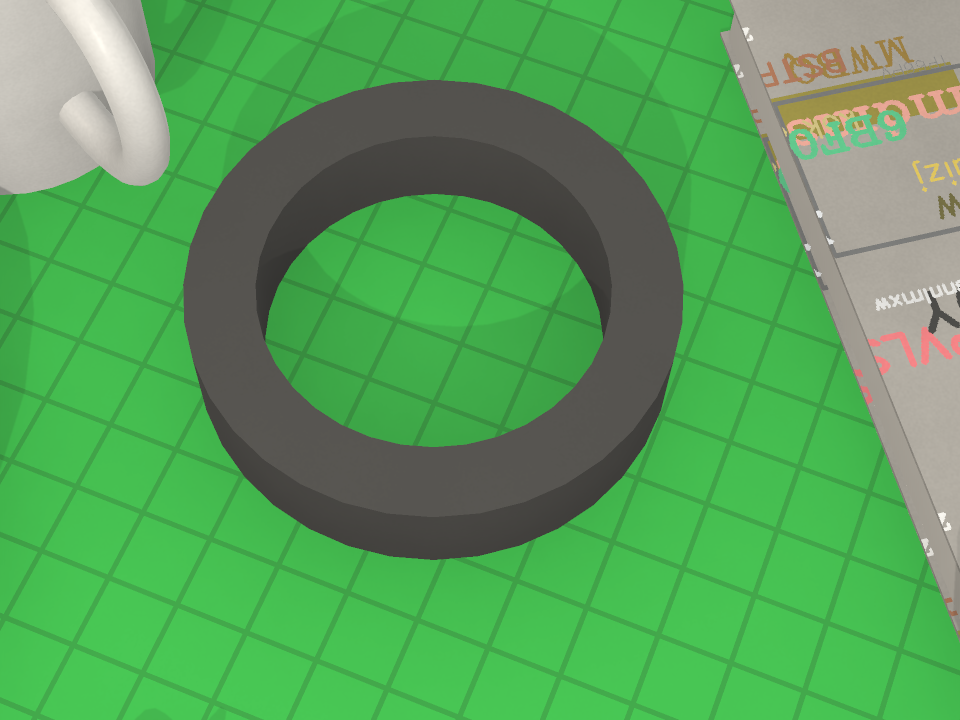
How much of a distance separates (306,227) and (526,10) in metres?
0.09

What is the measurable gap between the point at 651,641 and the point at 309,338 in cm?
10.2

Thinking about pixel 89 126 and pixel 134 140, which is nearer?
pixel 134 140

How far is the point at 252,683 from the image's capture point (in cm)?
36.8

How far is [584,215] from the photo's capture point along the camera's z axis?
0.40 metres

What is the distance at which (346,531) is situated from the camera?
374 mm

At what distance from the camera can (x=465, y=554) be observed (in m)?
0.38

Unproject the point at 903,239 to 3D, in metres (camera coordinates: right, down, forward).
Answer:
(0.094, -0.027, 0.401)

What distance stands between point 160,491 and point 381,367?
5.6 cm

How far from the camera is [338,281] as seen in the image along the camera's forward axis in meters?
0.41

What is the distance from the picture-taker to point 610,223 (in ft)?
1.28

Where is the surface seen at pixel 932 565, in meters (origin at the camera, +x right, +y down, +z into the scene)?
(0.096, 0.044, 0.381)

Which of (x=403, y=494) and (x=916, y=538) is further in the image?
(x=916, y=538)

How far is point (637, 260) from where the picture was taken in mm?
387

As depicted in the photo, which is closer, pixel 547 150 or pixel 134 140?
pixel 134 140

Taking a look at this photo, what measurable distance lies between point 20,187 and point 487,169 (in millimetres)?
109

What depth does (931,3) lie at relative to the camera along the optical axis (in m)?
0.43

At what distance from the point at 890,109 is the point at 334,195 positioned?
0.13 meters

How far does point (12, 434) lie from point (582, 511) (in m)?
0.12

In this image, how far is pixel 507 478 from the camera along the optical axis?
364 mm

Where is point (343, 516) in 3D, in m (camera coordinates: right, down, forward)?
(-0.028, 0.032, 0.367)
